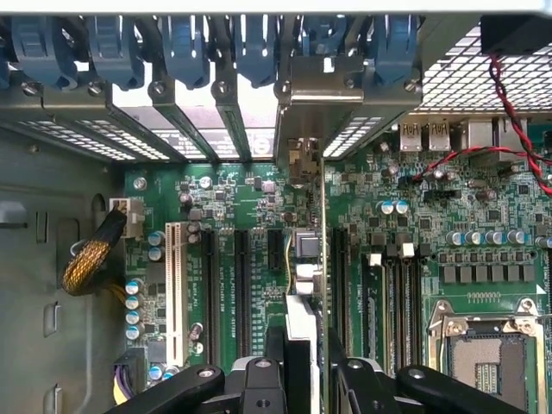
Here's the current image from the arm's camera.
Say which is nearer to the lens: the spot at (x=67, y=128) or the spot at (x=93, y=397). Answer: spot at (x=67, y=128)
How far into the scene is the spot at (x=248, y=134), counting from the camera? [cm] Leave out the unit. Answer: 15.7
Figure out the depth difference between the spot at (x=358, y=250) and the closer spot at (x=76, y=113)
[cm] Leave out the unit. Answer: 10.6
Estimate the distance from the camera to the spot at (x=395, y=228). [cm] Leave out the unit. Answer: 22.1
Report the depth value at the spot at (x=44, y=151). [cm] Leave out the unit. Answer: 15.1
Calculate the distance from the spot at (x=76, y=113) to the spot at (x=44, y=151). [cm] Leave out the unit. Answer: 5.3
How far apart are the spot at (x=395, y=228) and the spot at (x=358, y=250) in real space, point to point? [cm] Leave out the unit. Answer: 2.8
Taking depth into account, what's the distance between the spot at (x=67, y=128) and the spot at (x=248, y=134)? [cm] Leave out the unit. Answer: 7.3
